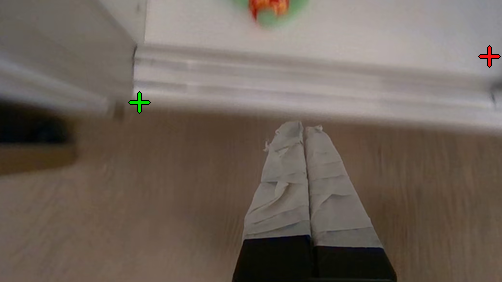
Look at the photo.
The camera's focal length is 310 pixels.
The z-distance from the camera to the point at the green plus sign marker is 25 in.
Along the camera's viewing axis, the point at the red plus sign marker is 26 in out.
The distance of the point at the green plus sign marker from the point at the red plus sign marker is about 29 in.
